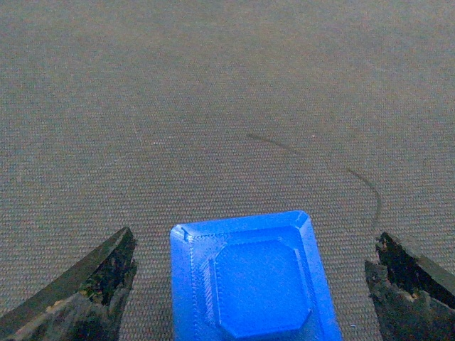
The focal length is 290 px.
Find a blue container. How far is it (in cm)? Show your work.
Location: (250, 282)
Endpoints: (172, 283), (324, 275)
Apparent span = √((324 − 172)² + (283 − 275)²) = 152 px
Actual span ≈ 4.5 cm
Depth = focal length × actual span ÷ apparent span = 290 × 4.5 ÷ 152 = 8.6 cm
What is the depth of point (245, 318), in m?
0.074
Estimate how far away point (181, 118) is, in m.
0.206
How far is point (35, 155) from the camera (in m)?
0.183
